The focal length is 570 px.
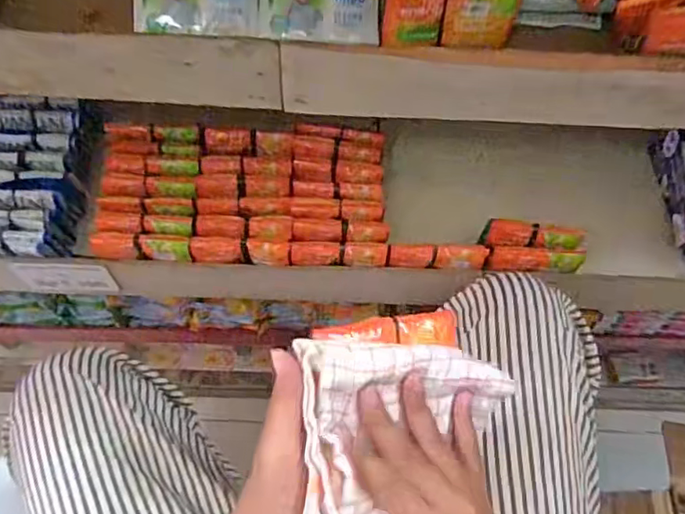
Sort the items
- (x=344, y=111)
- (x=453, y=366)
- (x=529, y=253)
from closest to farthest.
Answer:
(x=453, y=366) < (x=344, y=111) < (x=529, y=253)

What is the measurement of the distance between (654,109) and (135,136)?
1.727ft

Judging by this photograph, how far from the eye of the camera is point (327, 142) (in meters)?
0.650

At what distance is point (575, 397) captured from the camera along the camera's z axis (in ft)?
1.714

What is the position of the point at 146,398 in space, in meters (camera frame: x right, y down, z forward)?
(-0.228, 0.165, 0.663)

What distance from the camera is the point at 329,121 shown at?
662 millimetres

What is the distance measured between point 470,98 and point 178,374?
0.768 metres

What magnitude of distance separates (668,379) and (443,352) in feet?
3.050

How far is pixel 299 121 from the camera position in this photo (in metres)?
0.667

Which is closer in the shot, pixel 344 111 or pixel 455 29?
pixel 455 29

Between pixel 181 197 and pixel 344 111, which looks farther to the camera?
pixel 181 197

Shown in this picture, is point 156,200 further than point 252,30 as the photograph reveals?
Yes

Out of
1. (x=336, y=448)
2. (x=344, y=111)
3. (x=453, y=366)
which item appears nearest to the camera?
(x=336, y=448)

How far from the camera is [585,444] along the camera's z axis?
51.3 cm

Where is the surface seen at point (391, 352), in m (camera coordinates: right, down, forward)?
(0.029, 0.056, 0.333)

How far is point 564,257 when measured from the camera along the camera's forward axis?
598 millimetres

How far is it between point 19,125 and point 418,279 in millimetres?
520

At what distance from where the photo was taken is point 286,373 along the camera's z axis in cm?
30.4

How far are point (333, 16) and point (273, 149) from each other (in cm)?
24.1

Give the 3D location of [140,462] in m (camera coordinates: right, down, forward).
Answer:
(-0.227, 0.232, 0.642)

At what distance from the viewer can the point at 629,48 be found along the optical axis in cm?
42.4

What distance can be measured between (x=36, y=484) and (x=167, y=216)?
0.303 metres

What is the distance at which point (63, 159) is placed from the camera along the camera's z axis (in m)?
0.640
